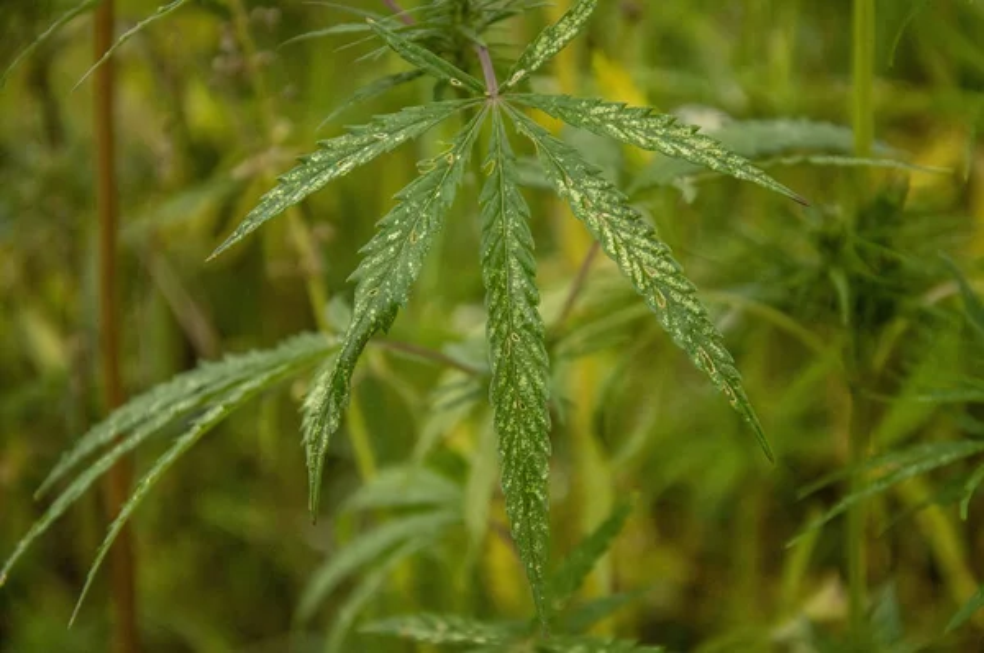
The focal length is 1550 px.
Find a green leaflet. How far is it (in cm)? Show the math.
Location: (519, 358)
Opposite edges: (499, 117), (543, 619)
Span in pixels = sqrt((543 - 499)^2 + (619 - 117)^2) = 504 px
Physical span ≈ 11.0 cm
Depth = focal length * physical span / span in pixels = 1550 * 11.0 / 504 = 33.8 cm
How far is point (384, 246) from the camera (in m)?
0.345
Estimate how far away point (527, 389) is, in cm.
33.7
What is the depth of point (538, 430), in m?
0.336
